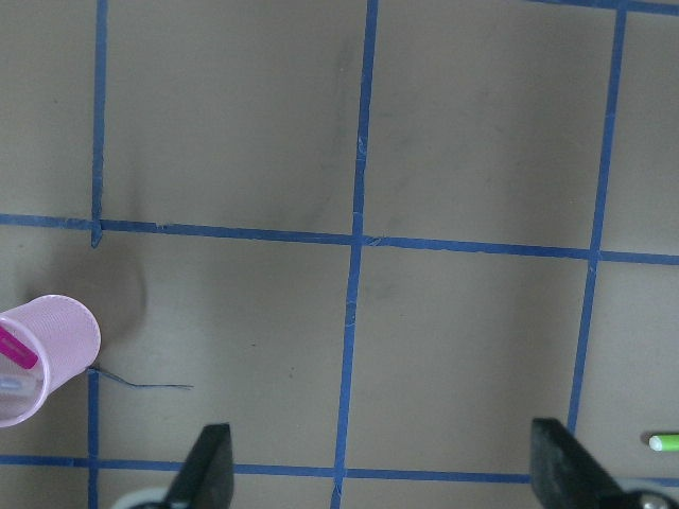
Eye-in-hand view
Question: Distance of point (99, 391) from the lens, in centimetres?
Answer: 48.3 centimetres.

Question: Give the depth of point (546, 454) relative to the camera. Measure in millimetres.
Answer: 134 millimetres.

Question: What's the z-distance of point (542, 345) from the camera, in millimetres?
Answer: 499 millimetres.

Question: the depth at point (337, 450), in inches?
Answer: 19.8 inches.

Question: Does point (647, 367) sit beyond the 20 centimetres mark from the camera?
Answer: Yes.

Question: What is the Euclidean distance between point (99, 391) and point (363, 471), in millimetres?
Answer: 275 millimetres.

